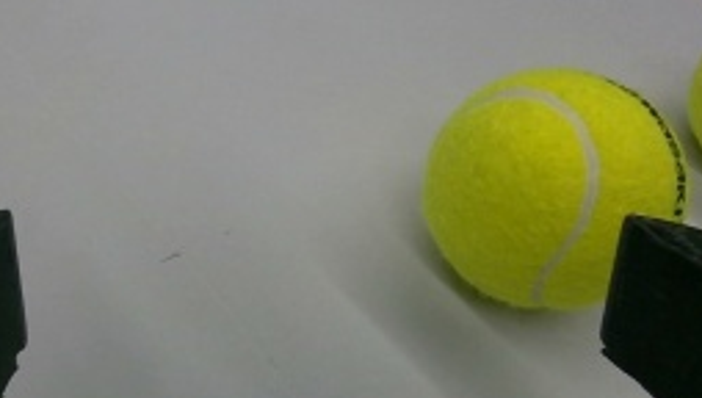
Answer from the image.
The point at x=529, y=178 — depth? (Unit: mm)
149 mm

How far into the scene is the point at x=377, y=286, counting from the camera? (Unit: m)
0.182 m

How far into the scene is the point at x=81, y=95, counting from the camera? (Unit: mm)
202 mm

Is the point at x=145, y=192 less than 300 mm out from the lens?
yes

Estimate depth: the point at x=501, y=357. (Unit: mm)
177 mm

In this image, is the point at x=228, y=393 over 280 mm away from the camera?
no

